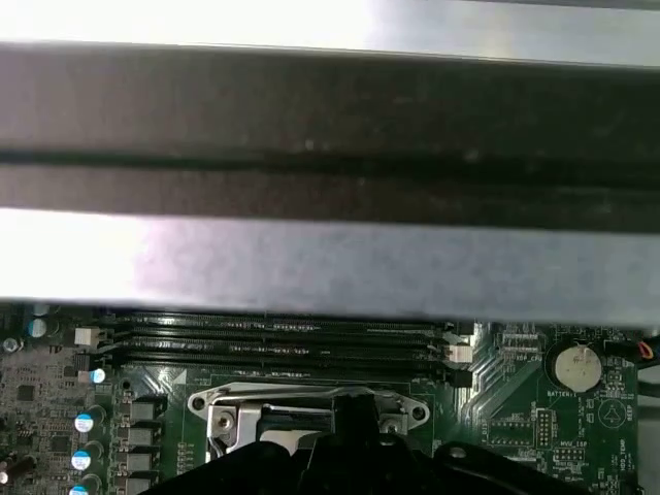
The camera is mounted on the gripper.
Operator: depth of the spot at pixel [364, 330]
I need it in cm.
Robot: 17.0
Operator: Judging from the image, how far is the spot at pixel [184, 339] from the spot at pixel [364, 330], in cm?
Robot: 7.7
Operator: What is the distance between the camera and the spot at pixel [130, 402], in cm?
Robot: 17.4
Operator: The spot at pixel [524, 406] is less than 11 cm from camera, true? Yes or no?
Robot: no
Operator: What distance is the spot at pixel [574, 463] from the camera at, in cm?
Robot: 17.4
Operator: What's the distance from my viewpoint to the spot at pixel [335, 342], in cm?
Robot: 17.4
